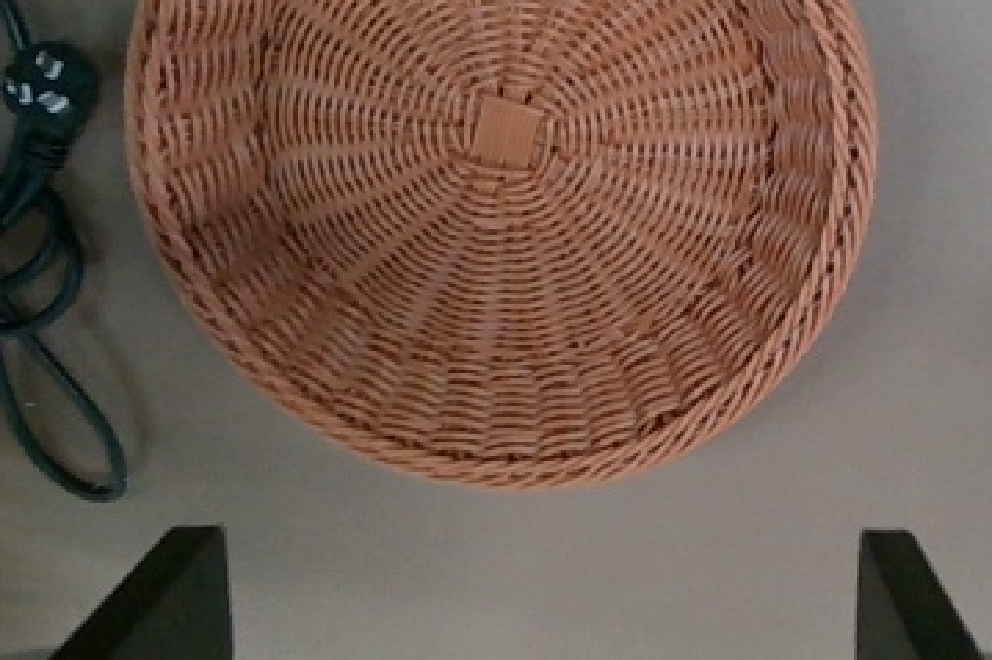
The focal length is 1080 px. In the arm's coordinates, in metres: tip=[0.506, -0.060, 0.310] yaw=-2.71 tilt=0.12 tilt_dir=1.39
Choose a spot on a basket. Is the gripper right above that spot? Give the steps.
Basket: pixel (504, 114)
Spot straight below the gripper: (647, 139)
Gap right in the picture: about -0.059 m
Gap up in the picture: about 0.012 m
Picture right, in the arm's axes = (cos(yaw), sin(yaw)) = (cos(-2.71), sin(-2.71)) = (-0.908, -0.418)
Picture up, in the arm's axes = (-sin(yaw), cos(yaw)) = (0.418, -0.908)
Move = gap right * picture right + gap up * picture up = -0.059 * (-0.908, -0.418) + 0.012 * (0.418, -0.908) = (0.059, 0.014) m
New position = tip + move = (0.506, -0.060) + (0.059, 0.014) = (0.565, -0.046) m
Distance to move = sqrt(0.059^2 + 0.014^2) = 0.061 m
Lined up (within 0.02 m)? 0.061 >= 0.02, so no
